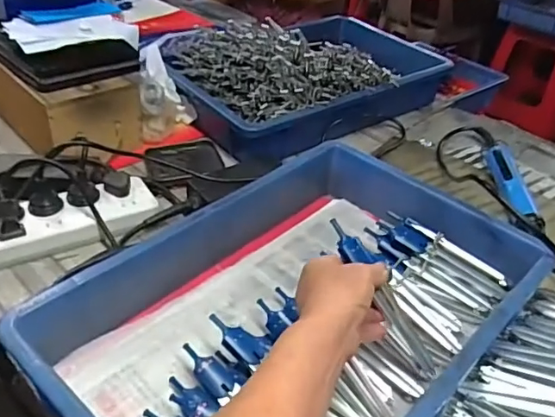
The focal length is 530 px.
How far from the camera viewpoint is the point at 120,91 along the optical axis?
724 mm

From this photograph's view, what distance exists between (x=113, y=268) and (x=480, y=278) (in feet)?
1.223

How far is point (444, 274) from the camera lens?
555 mm

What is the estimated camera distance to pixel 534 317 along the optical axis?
0.537 m

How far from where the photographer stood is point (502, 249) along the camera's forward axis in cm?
55.0

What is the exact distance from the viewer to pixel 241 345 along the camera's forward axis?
44.4cm

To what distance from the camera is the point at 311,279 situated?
39.9 cm

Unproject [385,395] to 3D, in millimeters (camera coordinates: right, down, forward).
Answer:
(92, 159, 448)

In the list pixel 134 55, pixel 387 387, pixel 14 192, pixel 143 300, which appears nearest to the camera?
pixel 387 387

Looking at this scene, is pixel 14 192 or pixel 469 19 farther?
pixel 469 19

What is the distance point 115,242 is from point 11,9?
389 millimetres

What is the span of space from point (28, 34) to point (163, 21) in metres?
0.599

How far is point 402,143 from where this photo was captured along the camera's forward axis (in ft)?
2.738

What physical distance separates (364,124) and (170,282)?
455 mm

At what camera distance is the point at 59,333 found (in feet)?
1.485

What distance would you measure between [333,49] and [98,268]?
520 mm

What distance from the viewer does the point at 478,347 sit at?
0.417 meters

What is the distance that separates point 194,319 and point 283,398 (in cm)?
23.9

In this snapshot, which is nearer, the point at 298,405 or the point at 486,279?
the point at 298,405

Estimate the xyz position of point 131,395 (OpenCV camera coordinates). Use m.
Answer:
(-0.124, 0.158, 0.446)

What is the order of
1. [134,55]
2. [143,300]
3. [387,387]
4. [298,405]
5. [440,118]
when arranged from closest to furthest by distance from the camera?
[298,405], [387,387], [143,300], [134,55], [440,118]

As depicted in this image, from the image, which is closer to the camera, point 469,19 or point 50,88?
point 50,88

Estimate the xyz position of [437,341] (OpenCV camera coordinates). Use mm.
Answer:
(152, 126, 500)
